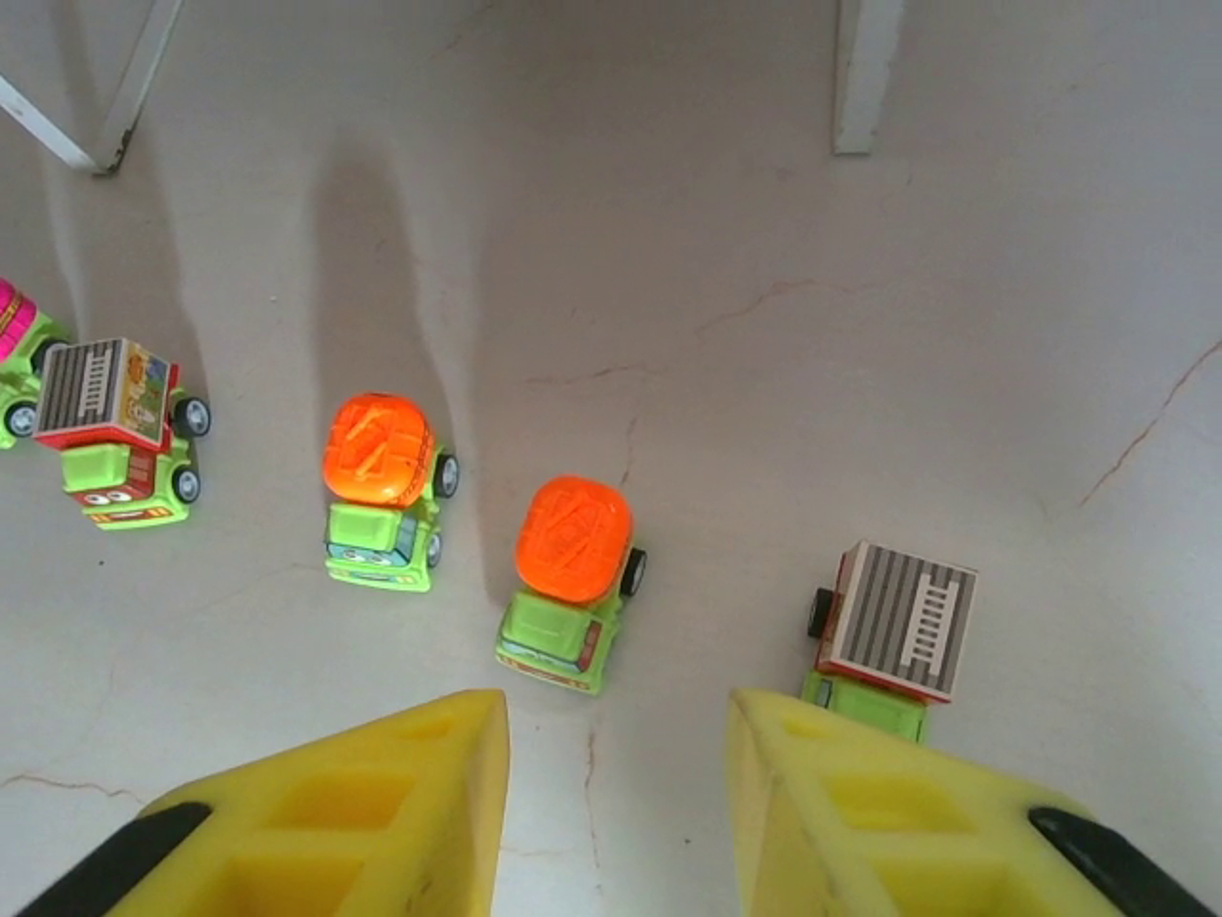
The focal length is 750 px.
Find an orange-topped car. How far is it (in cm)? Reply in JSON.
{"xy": [579, 562], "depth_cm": 17.7}
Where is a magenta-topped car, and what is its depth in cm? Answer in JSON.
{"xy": [31, 333], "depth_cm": 24.8}
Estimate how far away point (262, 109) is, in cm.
28.9
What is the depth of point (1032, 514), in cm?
19.8
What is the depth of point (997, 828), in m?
0.060
